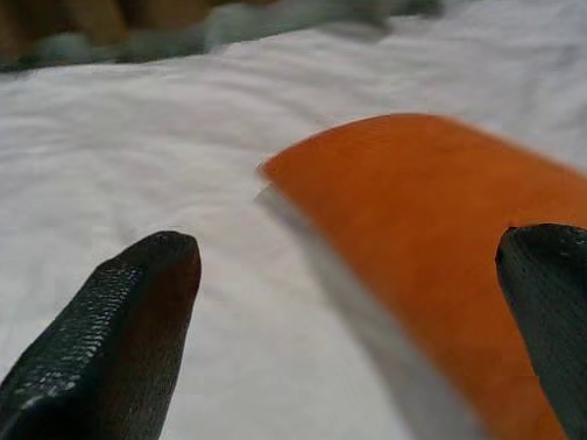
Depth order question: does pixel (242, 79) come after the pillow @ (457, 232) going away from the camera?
yes
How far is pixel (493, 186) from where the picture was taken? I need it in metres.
Its depth is about 0.344 m.
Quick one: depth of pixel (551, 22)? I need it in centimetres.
Estimated at 82.1 cm.
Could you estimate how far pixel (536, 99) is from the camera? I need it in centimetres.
It's roughly 64.0 cm from the lens.
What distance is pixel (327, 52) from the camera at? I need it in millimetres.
Maybe 858 mm.
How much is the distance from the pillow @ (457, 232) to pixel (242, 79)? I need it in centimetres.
It comes to 60.4 cm.
